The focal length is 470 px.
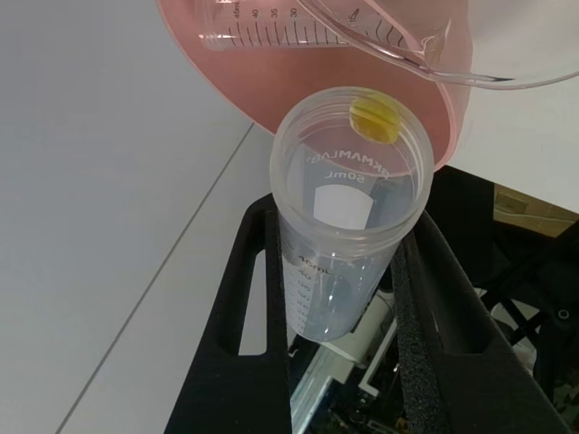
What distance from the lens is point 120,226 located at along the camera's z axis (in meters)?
0.353

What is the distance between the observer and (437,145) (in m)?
0.215

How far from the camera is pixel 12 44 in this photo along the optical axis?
0.780 ft

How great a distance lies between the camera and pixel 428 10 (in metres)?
0.152

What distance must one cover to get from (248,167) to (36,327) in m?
0.235

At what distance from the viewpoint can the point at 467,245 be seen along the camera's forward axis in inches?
43.54

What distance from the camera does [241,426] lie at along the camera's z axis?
0.224ft

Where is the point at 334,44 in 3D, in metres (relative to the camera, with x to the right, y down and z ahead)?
(0.021, -0.081, 0.222)

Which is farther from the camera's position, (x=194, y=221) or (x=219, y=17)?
(x=194, y=221)

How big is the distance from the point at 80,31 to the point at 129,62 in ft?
0.129

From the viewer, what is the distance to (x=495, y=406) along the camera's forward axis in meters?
0.068

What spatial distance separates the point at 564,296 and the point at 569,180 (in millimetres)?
1024

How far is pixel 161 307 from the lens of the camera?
17.14 inches

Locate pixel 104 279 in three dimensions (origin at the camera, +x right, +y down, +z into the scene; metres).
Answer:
(-0.142, 0.048, 0.361)

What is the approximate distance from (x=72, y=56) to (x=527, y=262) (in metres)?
1.130

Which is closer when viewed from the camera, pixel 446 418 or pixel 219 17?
pixel 446 418

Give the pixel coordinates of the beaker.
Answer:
(490, 48)
